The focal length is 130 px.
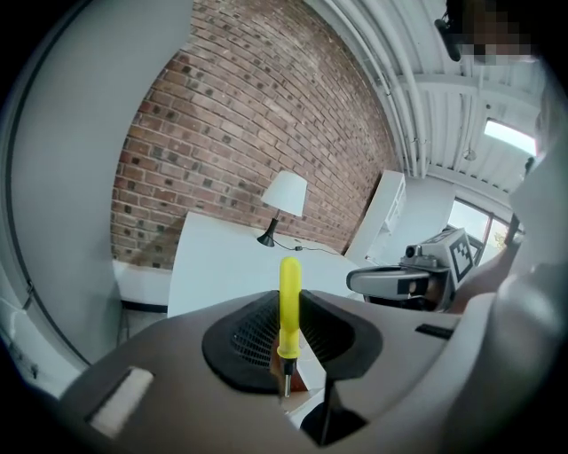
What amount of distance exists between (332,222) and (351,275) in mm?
1237

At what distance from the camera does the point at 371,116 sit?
104.9 cm

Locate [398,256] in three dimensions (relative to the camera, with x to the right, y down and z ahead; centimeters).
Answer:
(193.5, 54.3, 190.2)

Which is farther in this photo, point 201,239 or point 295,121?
point 295,121

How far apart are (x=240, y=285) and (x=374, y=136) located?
183.4 centimetres

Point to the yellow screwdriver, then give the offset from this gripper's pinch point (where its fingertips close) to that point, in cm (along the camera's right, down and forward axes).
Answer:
(290, 297), offset (-0.4, 0.9, -0.2)

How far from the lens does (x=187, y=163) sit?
0.520 metres

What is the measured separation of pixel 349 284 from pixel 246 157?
0.737m

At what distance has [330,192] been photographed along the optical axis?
1.140 m

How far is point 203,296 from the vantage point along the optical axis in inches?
9.50

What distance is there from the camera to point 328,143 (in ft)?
2.988

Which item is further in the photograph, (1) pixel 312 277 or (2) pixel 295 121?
(2) pixel 295 121

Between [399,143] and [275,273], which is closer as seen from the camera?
[275,273]

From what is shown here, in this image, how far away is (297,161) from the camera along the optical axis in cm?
84.3

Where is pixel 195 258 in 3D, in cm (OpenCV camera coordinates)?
(-26.1, 9.5, 33.7)

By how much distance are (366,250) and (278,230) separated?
119.0cm

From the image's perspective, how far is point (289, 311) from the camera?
0.105 m

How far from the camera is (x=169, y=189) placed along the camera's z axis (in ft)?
1.691
